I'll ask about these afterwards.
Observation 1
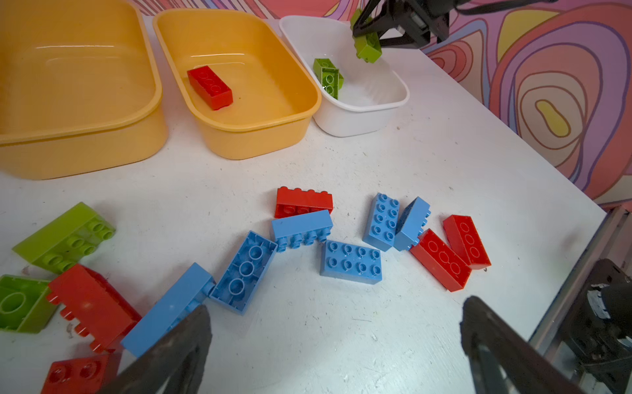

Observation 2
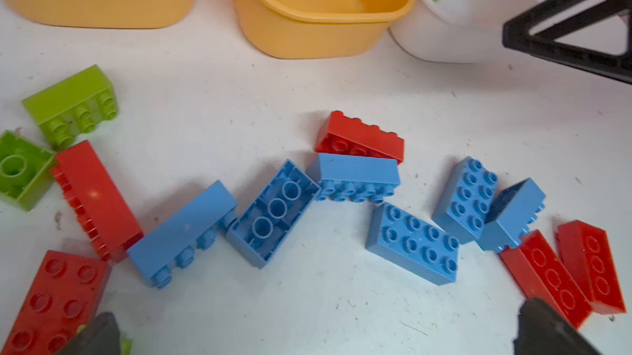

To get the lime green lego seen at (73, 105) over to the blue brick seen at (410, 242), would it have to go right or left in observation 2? Right.
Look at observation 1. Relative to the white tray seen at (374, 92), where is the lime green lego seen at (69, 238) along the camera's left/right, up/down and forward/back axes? Left by 0.308m / down by 0.217m / back by 0.250m.
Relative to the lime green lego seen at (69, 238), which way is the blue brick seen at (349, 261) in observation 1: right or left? Right.
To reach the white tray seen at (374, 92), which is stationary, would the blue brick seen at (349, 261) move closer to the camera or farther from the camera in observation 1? Farther.
